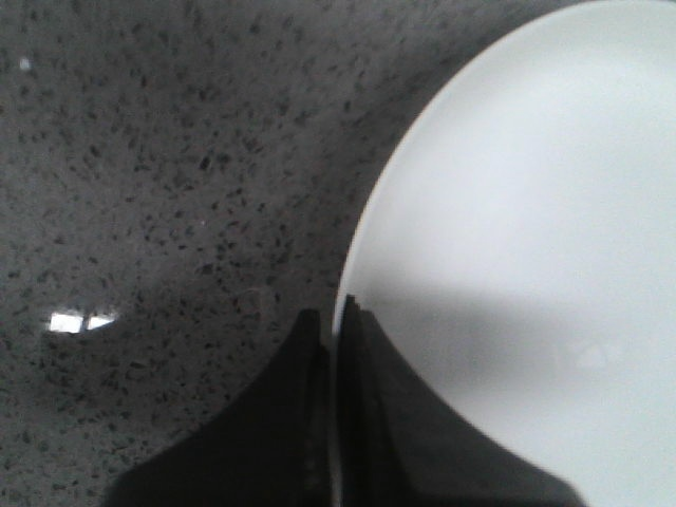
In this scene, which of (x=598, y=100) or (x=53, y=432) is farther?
(x=598, y=100)

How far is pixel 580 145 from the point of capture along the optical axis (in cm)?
16.3

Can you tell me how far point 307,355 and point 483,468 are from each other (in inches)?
1.70

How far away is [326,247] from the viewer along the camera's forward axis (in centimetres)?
15.1

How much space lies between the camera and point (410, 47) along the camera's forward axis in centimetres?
15.5

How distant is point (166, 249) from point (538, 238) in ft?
0.366

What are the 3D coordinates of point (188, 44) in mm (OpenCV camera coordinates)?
(-41, -51, 142)

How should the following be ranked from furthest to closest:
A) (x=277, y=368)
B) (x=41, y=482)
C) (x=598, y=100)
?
(x=598, y=100)
(x=41, y=482)
(x=277, y=368)

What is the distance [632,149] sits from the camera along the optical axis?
0.167m

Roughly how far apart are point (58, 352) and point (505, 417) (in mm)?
131

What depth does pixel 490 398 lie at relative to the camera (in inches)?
6.39

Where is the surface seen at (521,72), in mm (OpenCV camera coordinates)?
(53, -46, 152)

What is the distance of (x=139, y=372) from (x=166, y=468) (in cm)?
8.7

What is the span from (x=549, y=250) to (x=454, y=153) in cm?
4.5

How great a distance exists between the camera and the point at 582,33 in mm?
151

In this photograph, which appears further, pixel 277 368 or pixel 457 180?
pixel 457 180

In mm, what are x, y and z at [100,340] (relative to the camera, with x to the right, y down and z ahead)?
(-63, 29, 138)

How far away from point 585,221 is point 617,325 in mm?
37

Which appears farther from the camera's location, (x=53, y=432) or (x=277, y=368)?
(x=53, y=432)

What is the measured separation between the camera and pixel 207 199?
144 mm

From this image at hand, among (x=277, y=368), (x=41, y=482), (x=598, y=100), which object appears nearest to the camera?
(x=277, y=368)

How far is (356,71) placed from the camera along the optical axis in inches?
5.99

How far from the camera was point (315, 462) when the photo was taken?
71 mm
